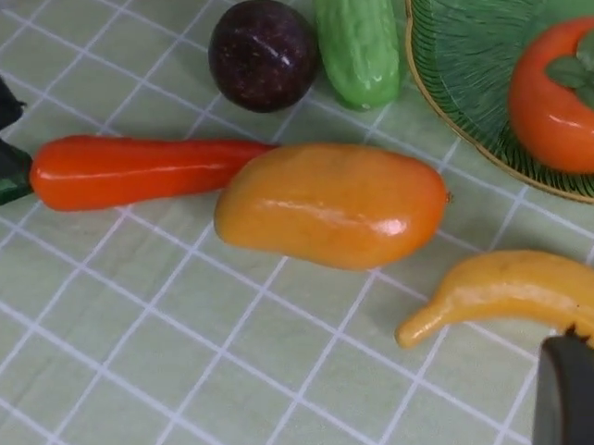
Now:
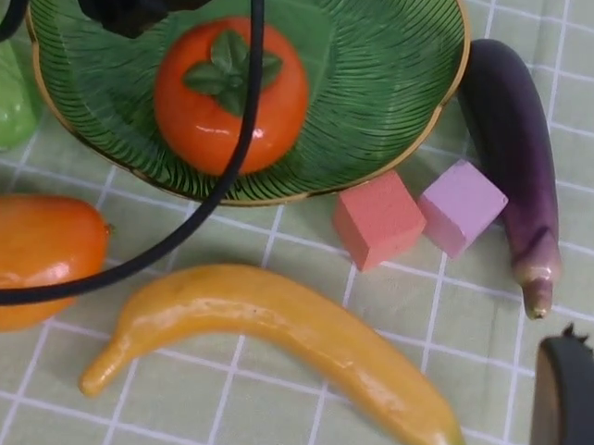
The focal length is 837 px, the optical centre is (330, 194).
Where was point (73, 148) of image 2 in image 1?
[421, 121]
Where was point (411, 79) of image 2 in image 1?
out of view
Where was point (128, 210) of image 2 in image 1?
[460, 187]
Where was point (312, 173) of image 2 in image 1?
out of view
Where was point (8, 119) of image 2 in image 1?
[381, 81]
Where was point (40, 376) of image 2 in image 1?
[360, 318]
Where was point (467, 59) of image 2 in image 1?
out of view
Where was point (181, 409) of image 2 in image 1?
[483, 383]
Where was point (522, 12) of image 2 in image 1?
out of view
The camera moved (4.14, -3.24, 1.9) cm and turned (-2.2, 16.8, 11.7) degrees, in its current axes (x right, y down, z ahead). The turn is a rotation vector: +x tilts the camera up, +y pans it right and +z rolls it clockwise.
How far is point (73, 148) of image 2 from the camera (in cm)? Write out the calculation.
Match in image 1: (421, 121)
Lens distortion: small
Without the rotation = (421, 121) rotated by (2.2, -16.8, -11.7) degrees = (154, 95)
Parallax in x = 154 − 73 = 81 px
Pixels from centre = 154 − 330 = -176 px
Depth = (focal length × move right − pixels from centre × move ahead) / parallax = (837 × 4.14 − (-176) × 1.9) / 81 = (3465.18 − (-334.4)) / 81 = 3799.58 / 81 = 46.9 cm
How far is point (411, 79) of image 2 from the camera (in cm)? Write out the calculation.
Match in image 1: out of view, so can't triangulate
Depth by eye ≈ 51.2 cm
